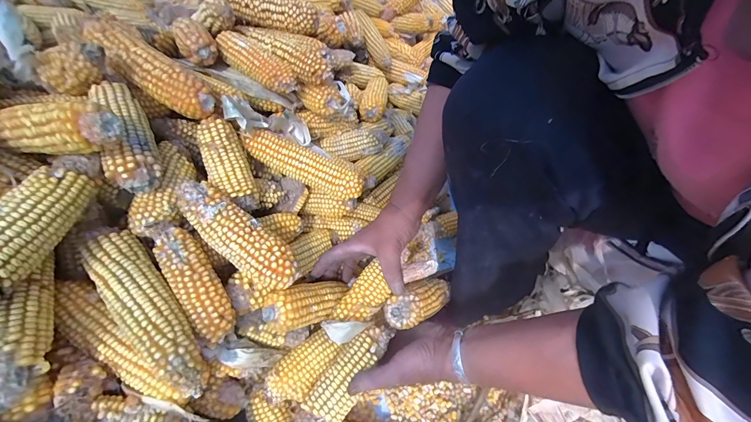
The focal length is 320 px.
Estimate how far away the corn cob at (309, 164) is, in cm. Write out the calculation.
Edges: (240, 138), (363, 190)
True span ≈ 18.4 cm
Apparent span = √((363 − 240)² + (190 − 138)²) = 134 px
Distance = focal length × true span / apparent span = 320 × 18.4 / 134 = 43.9 cm
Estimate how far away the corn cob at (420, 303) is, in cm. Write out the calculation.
Edges: (385, 320), (448, 283)
True span ≈ 10.3 cm
Apparent span = √((448 − 385)² + (320 − 283)²) = 73 px
Distance = focal length × true span / apparent span = 320 × 10.3 / 73 = 45.2 cm
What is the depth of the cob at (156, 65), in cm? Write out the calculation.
Edges: (84, 23), (213, 112)
True span ≈ 17.8 cm
Apparent span = √((213 − 84)² + (112 − 23)²) = 157 px
Distance = focal length × true span / apparent span = 320 × 17.8 / 157 = 36.3 cm
